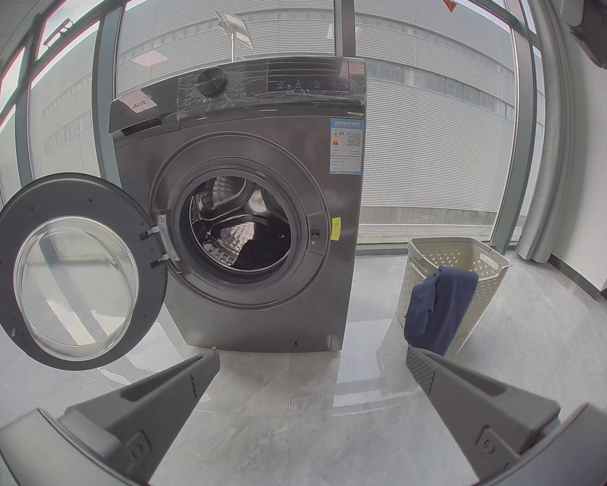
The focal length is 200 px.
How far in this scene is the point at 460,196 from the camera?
4.003 ft

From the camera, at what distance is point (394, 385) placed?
1.695 ft

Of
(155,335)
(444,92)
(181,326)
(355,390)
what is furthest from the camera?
(444,92)

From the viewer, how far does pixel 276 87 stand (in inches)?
12.25

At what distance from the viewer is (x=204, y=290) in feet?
1.75

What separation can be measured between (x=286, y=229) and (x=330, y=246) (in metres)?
0.34

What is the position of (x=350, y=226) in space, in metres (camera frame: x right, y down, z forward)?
(0.106, -0.038, 0.441)

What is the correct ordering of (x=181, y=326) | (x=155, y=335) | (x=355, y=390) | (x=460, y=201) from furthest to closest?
1. (x=460, y=201)
2. (x=155, y=335)
3. (x=181, y=326)
4. (x=355, y=390)

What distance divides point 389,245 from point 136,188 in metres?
1.37

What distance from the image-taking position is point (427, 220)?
4.268ft

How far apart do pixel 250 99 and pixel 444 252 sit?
865 millimetres

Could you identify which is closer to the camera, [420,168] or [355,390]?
[355,390]

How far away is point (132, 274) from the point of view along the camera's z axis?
0.38 meters

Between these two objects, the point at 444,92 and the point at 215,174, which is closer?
the point at 215,174

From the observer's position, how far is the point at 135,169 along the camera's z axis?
37.4cm

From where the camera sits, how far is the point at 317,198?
1.377 ft

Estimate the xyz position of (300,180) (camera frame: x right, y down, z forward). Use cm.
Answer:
(-0.6, -13.0, 40.4)

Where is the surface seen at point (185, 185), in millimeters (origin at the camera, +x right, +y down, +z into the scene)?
(-264, -131, 401)

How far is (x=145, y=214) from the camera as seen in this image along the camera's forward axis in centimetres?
39.3

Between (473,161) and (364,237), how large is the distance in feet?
3.32

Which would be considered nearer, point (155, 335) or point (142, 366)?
point (142, 366)

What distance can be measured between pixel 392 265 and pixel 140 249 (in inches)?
48.76

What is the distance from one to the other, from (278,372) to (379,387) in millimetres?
340
